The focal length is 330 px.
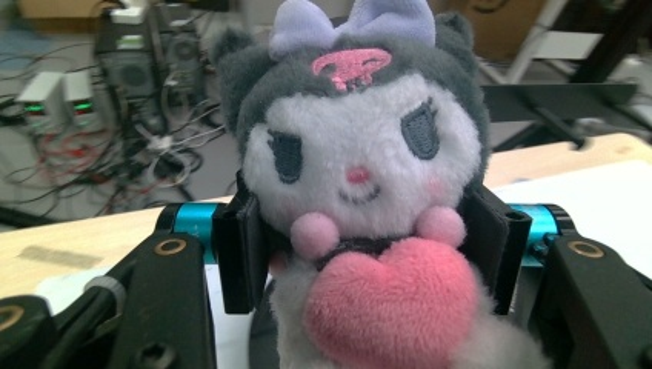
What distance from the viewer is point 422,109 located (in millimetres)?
80

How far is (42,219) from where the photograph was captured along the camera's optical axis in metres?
1.055

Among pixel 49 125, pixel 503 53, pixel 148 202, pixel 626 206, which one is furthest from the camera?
pixel 503 53

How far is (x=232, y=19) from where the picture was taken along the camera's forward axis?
84.72 inches

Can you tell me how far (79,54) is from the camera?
168.6 cm

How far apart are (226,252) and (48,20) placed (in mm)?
2361

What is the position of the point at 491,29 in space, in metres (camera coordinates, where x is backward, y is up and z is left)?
(-2.258, 1.054, -1.124)

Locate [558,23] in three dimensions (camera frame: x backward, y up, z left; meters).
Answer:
(-1.954, 0.950, -1.373)

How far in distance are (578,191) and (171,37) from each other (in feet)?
4.631

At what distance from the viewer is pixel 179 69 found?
1387 mm

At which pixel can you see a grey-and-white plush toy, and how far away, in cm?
(362, 200), 7.8 cm

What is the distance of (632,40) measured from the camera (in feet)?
3.517

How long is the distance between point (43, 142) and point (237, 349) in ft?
4.717

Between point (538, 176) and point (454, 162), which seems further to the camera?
point (538, 176)

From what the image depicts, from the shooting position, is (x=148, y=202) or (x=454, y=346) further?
(x=148, y=202)

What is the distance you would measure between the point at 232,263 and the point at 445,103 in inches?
2.51

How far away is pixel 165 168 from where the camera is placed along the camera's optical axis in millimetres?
1252

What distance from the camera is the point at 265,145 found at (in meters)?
0.083
